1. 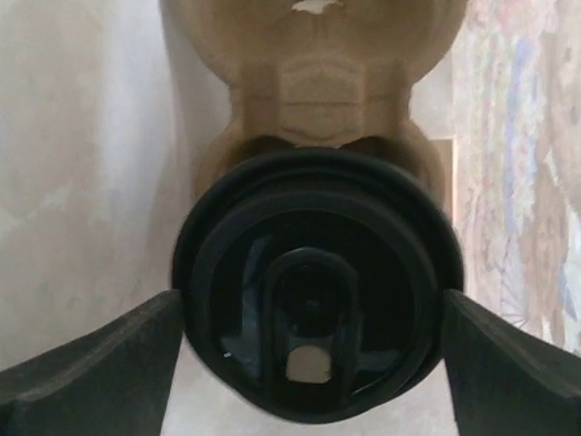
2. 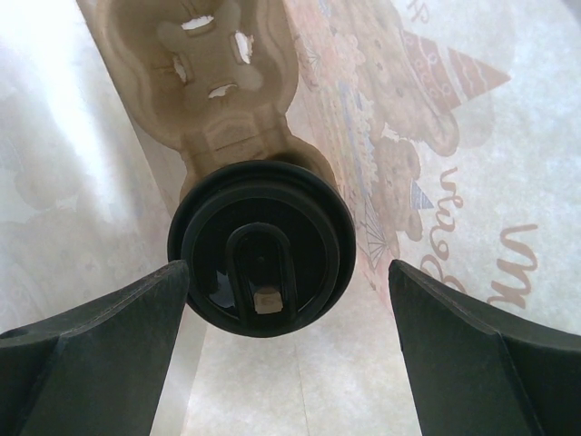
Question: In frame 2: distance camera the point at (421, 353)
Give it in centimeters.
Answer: Estimated at 11.2 cm.

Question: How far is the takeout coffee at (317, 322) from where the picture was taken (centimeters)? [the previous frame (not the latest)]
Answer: Looks like 14.3 cm.

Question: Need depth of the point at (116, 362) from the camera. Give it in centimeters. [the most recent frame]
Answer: It's about 9.0 cm away.

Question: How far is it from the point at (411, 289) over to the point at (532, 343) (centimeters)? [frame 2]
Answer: I get 5.7 cm.

